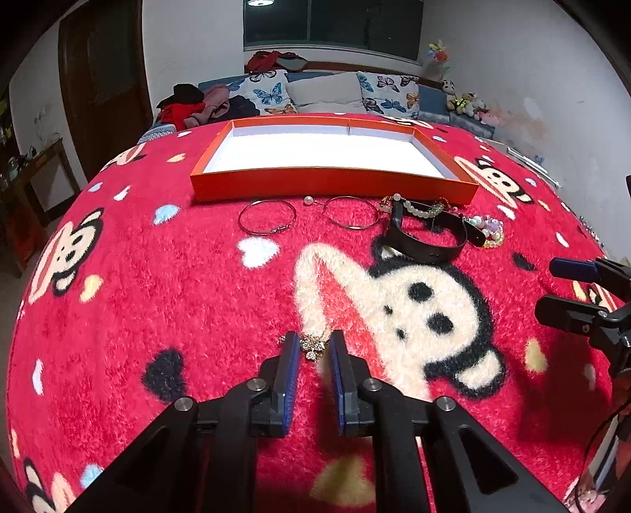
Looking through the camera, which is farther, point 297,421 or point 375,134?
point 375,134

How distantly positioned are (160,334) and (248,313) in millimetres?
60

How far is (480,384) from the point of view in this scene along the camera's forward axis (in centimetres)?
11.1

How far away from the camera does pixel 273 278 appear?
0.516 feet

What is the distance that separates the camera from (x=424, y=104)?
164.0cm

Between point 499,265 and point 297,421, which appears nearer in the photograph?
point 297,421

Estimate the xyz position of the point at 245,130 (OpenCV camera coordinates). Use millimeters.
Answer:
(-108, -223, 317)

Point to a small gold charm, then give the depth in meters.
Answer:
(312, 346), 0.128 meters

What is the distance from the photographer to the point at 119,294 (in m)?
0.140

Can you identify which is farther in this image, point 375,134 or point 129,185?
point 375,134

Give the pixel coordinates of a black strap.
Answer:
(428, 241)

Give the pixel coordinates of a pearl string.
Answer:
(420, 213)

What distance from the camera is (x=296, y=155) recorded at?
0.277 m

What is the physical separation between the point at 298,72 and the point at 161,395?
2077 mm

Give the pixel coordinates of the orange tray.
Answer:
[331,186]

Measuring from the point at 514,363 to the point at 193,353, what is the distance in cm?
20.8

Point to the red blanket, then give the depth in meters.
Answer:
(158,296), 0.142 meters

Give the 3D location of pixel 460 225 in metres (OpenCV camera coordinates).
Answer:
(0.133, -0.045, 0.192)

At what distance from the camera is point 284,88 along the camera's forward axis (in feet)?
4.379

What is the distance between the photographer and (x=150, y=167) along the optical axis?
281 mm

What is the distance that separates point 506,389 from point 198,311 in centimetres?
20.4

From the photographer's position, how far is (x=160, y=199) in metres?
0.221
